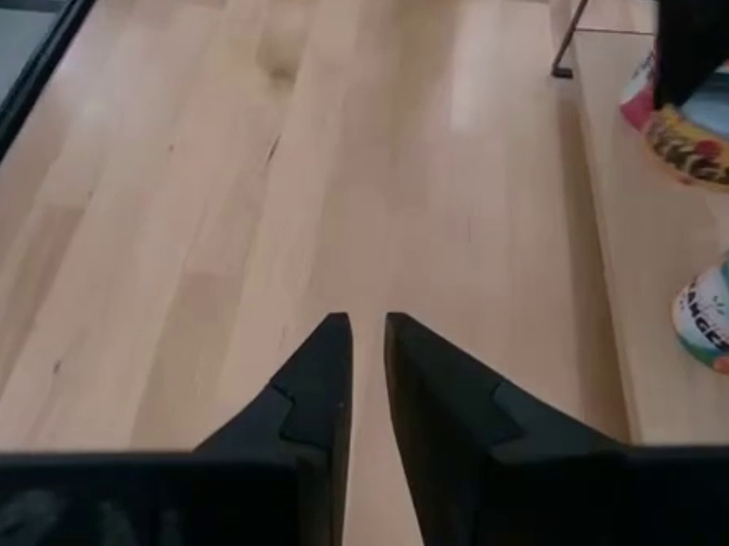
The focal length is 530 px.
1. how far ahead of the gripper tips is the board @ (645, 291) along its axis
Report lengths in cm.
20.3 cm.
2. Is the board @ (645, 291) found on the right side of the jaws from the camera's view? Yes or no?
Yes.
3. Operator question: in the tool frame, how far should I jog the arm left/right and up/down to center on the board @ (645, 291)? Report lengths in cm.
19.0 cm right, 8.4 cm down.
